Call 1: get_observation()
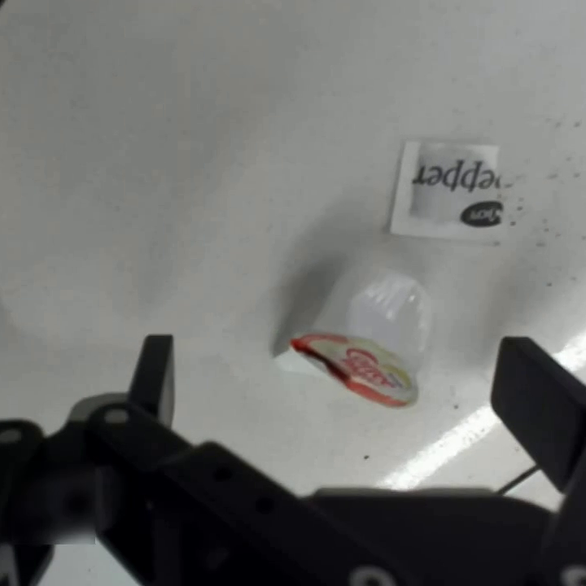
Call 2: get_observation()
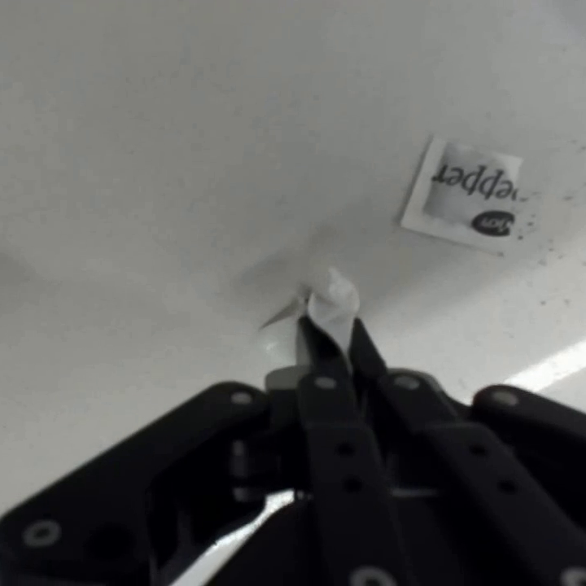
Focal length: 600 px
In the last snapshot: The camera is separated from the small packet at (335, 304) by 6.9 in.
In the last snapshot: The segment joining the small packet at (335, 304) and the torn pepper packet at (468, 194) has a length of 1.8 in.
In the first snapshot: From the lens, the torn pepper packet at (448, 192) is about 6.4 in away.
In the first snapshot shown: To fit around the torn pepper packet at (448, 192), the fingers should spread 1.1 in.
